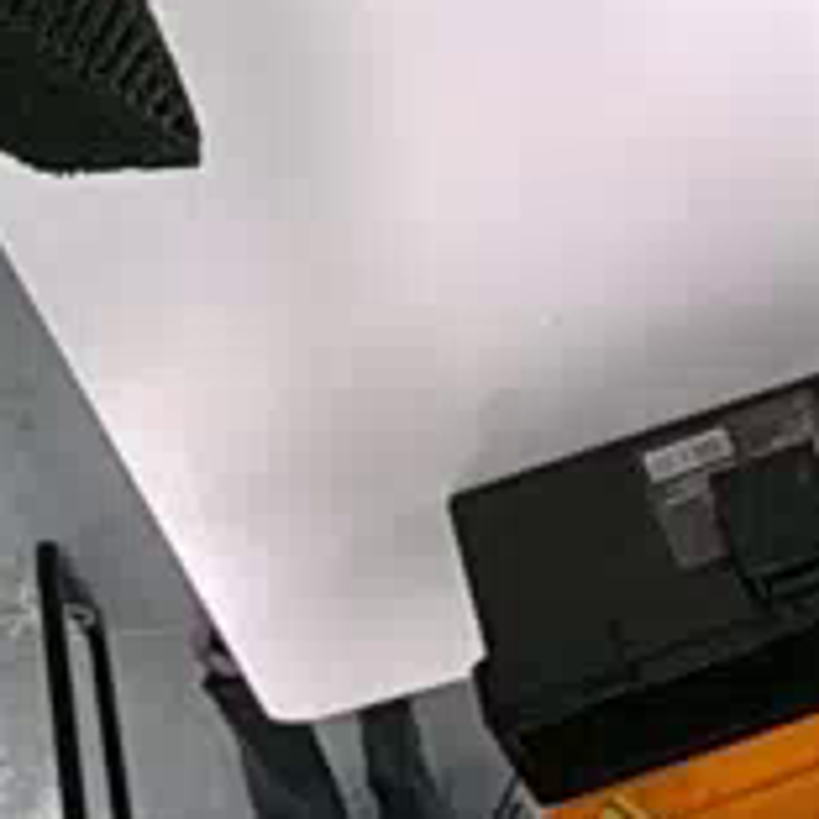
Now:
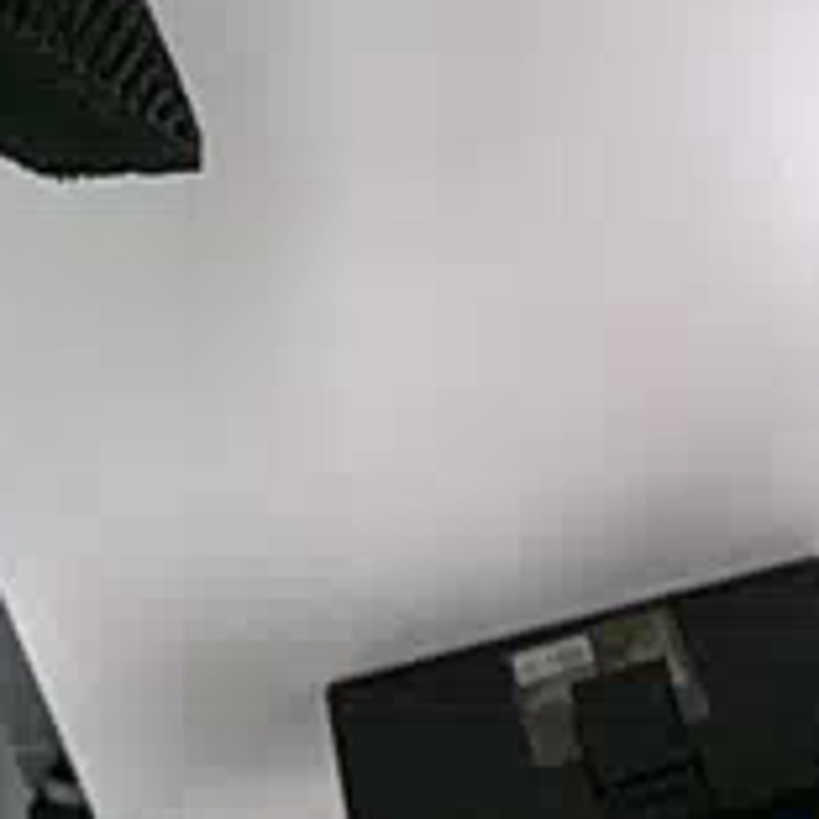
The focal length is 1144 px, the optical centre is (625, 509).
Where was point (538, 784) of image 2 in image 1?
[681, 586]
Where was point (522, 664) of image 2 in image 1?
[654, 461]
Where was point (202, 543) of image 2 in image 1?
[293, 331]
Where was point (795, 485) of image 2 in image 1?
out of view
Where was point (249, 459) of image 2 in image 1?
[330, 221]
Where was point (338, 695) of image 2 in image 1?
[460, 508]
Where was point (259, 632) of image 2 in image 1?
[370, 437]
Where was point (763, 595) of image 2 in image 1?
out of view
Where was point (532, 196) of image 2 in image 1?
out of view
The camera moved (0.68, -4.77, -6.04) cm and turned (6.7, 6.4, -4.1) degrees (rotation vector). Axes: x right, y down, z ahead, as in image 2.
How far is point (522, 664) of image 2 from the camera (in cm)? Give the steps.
Match in image 1: (654, 461)
Lens distortion: small
With the camera's turn undone = (654, 461) rotated by (-6.7, -6.4, 4.1) degrees = (524, 593)
Parallax in y = 593 - 664 = -71 px
Pixels from centre = 593 - 509 = 84 px
Depth = (focal length * move down - pixels from centre * move ahead) / parallax = (1144 * (-4.77) - 84 * (-6.04)) / (-71) = (-5456.88 - (-507.36)) / (-71) = -4949.52 / (-71) = 69.7 cm
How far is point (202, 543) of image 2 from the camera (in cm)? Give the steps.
Match in image 1: (293, 331)
Lens distortion: small
With the camera's turn undone = (293, 331) rotated by (-6.7, -6.4, 4.1) degrees = (164, 433)
Parallax in y = 433 - 543 = -110 px
Pixels from centre = 433 - 509 = -76 px
Depth = (focal length * move down - pixels from centre * move ahead) / parallax = (1144 * (-4.77) - (-76) * (-6.04)) / (-110) = (-5456.88 - 459.04) / (-110) = -5915.92 / (-110) = 53.8 cm
